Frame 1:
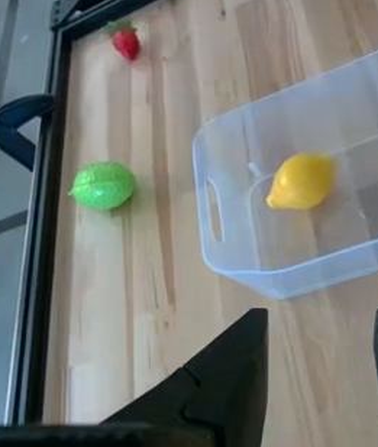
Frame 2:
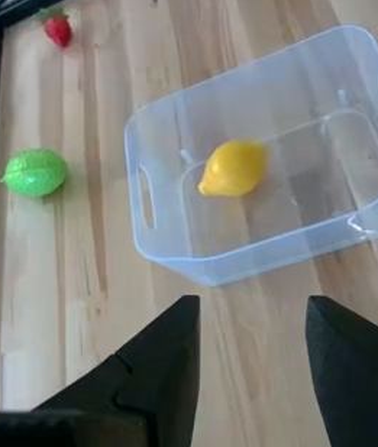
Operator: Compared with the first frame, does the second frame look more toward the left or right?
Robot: right
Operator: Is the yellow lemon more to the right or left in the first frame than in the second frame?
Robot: right
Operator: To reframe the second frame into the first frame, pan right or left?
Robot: left
